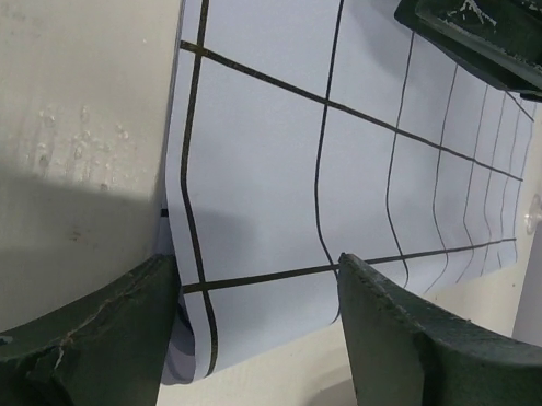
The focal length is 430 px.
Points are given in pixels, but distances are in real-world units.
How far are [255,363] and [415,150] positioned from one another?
18.7cm

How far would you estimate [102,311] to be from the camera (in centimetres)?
9.0

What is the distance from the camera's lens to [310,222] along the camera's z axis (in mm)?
207

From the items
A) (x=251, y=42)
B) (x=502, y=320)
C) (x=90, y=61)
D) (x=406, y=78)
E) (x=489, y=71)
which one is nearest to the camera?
(x=90, y=61)

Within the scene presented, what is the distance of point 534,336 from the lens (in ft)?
2.59

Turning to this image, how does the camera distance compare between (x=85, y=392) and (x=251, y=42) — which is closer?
(x=85, y=392)

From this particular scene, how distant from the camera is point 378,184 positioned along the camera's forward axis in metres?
0.27

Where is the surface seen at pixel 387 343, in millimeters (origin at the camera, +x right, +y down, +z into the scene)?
(25, 30, 92)

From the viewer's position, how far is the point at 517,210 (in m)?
0.61

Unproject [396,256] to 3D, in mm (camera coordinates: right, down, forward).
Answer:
(78, 33, 269)

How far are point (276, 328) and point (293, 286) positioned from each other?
2.0 cm

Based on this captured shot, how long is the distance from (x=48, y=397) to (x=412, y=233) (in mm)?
270

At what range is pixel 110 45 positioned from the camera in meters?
0.12

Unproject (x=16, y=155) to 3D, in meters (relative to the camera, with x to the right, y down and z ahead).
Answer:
(-0.067, -0.012, 0.110)

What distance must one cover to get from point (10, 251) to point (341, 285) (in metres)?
0.10

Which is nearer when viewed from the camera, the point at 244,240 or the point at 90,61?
the point at 90,61

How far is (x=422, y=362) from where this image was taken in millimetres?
72

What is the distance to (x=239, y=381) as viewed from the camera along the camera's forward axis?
0.635 feet

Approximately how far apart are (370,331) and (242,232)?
78 millimetres

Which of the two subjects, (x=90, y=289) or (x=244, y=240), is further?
(x=244, y=240)

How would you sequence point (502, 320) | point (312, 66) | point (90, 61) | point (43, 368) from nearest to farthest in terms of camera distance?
point (43, 368) → point (90, 61) → point (312, 66) → point (502, 320)

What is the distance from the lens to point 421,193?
1.048 feet

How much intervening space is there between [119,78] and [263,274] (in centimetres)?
9.2
